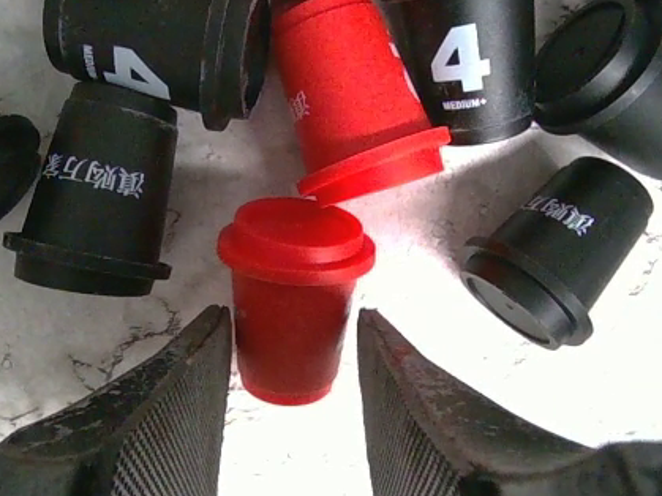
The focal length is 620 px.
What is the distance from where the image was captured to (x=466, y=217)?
6.69 inches

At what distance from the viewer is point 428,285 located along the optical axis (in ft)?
0.564

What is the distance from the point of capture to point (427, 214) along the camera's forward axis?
0.168 metres

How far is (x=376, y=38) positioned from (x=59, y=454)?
10.3cm

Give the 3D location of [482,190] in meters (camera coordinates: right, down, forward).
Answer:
(0.041, -0.016, 0.169)

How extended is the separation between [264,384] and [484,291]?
0.060 m

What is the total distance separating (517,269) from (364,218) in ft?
0.137

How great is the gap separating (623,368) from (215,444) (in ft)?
0.422

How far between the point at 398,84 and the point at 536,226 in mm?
48

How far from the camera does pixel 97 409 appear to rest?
84mm

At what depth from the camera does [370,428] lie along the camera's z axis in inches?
4.74

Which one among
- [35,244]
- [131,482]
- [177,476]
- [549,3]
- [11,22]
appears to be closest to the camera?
[131,482]

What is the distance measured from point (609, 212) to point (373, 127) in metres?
0.062

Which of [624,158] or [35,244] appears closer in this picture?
[35,244]

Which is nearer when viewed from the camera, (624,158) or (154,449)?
(154,449)

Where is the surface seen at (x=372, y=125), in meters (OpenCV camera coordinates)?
(0.008, -0.025, 0.129)

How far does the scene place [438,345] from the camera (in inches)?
6.93

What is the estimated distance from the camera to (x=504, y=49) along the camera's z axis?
13.4 centimetres

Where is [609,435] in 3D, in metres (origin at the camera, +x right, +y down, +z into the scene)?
(0.085, 0.057, 0.192)

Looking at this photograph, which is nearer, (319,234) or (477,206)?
(319,234)

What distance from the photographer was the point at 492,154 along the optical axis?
0.551 feet

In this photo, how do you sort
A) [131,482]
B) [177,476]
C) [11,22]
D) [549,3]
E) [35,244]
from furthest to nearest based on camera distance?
[549,3]
[11,22]
[35,244]
[177,476]
[131,482]

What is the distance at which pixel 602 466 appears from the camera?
0.035m
